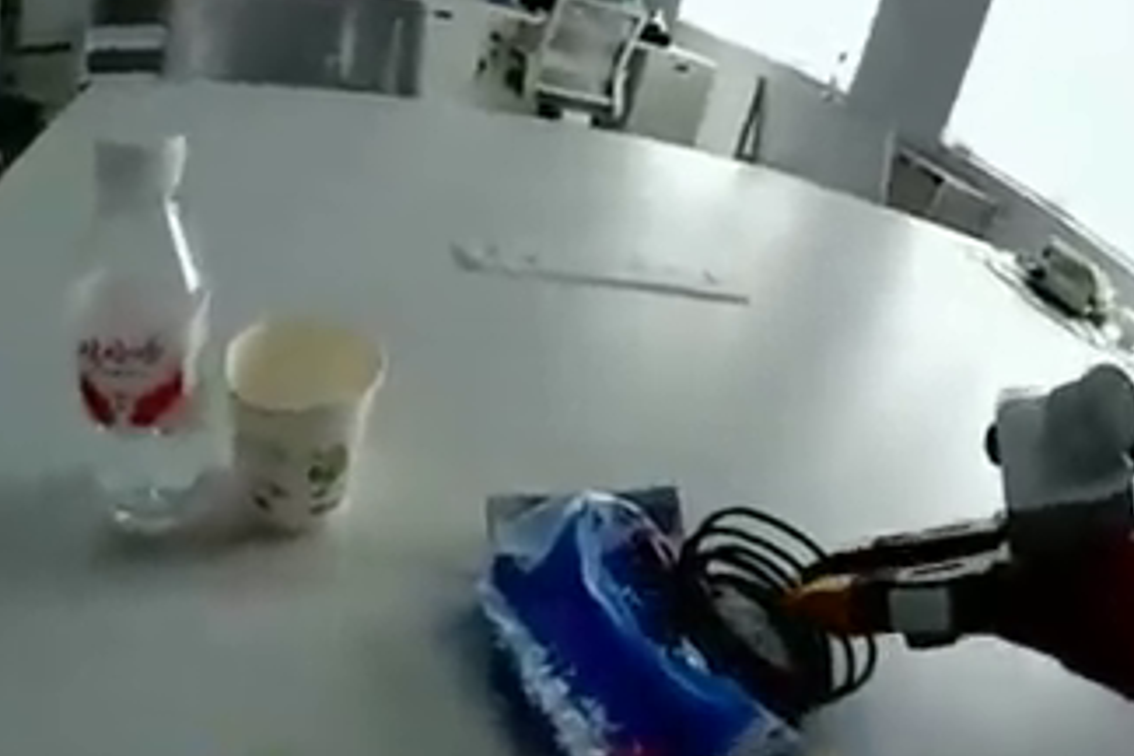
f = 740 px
(1) real length of the paper cup at column 299, row 376 (cm)? Reply in plain English.
Solution: It measures roughly 9.5 cm.
(2) Let me know the depth of the paper cup at column 299, row 376. Use cm. Reply in plain English.
Solution: 32.9 cm.
(3) Do you know how wide the paper cup at column 299, row 376 is (cm)? Reply in plain English.
Solution: About 5.2 cm, judging by the image.
(4) At what distance from the camera does the blue plastic packet at column 624, row 708 appear (cm)? Reply in plain English.
Solution: Roughly 26.6 cm from the viewpoint.
